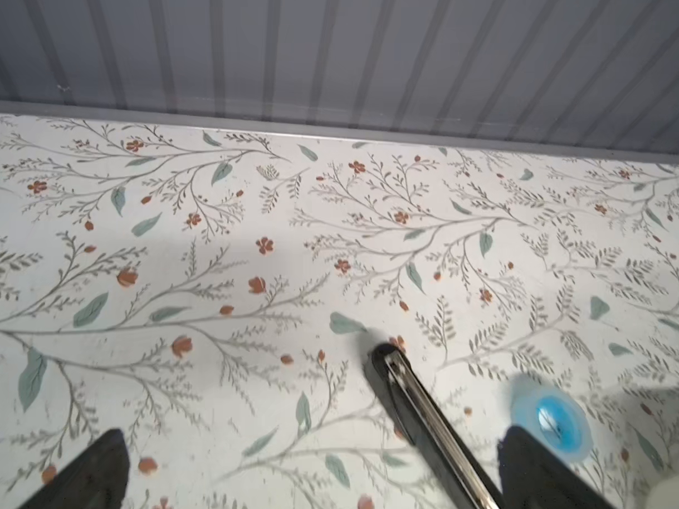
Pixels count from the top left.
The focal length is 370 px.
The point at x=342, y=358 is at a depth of 30.6 cm.
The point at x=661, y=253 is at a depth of 45.7 cm.
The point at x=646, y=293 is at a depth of 41.8 cm.
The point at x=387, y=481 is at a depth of 26.9 cm.
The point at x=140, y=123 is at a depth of 40.0 cm.
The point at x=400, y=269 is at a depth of 36.4 cm.
